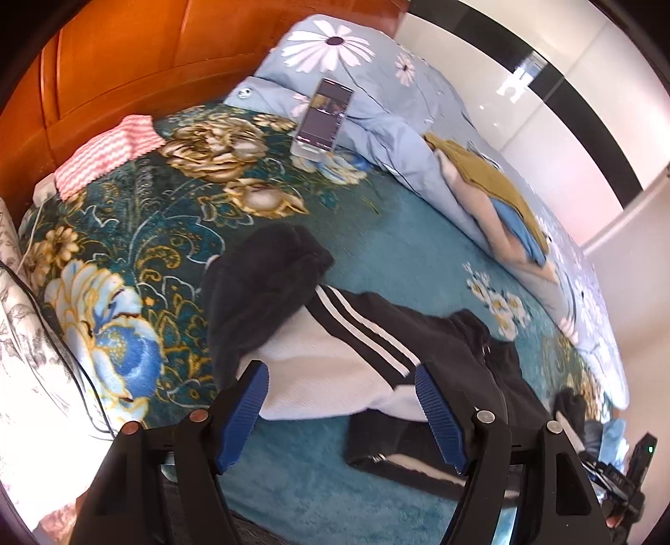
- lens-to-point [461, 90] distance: 1007 millimetres
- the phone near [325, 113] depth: 391 millimetres
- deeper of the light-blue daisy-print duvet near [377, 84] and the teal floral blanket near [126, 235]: the light-blue daisy-print duvet
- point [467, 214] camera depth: 491 millimetres
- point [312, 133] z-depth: 396 millimetres
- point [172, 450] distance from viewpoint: 57 millimetres
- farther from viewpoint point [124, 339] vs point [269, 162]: point [269, 162]
